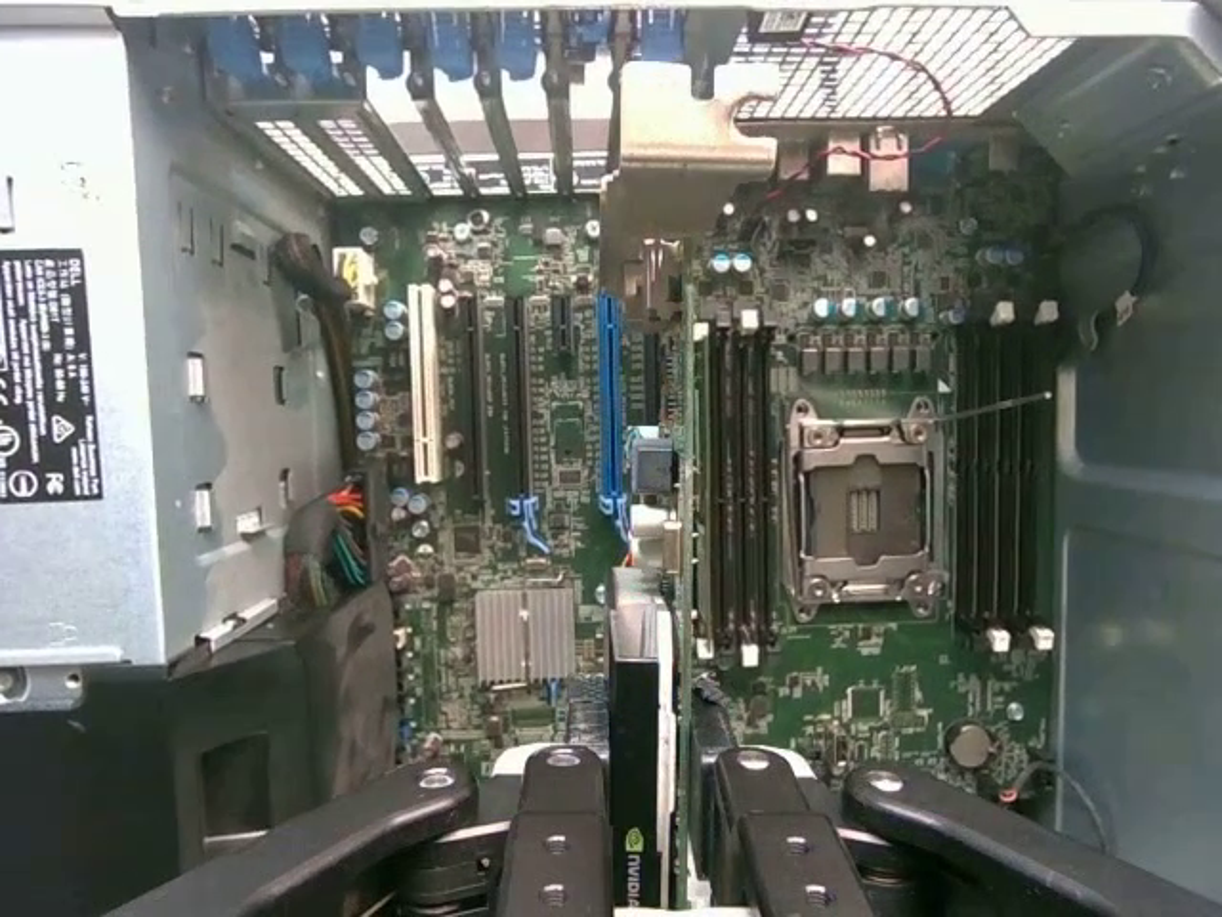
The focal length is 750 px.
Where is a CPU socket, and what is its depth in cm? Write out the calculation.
Pixel: (863, 511)
Edge pixels: (863, 421), (868, 602)
Size in pixels = √((868 - 863)² + (602 - 421)²) = 181 px
True size ≈ 8.4 cm
Distance from the camera = focal length · true size / size in pixels = 750 · 8.4 / 181 = 34.8 cm
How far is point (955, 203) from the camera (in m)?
0.340
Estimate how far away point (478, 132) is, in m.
0.258
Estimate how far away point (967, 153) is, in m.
0.331
